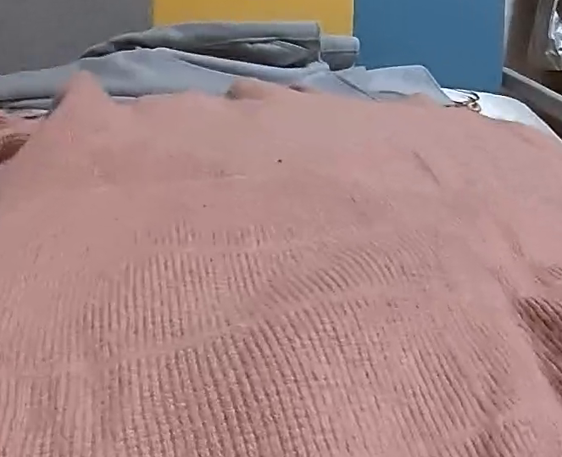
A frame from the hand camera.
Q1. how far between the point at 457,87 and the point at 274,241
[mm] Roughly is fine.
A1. roughly 970 mm

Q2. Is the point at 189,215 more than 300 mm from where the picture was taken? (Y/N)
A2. N

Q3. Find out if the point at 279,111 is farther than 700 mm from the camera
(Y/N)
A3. N

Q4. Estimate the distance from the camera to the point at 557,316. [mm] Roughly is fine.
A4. roughly 208 mm

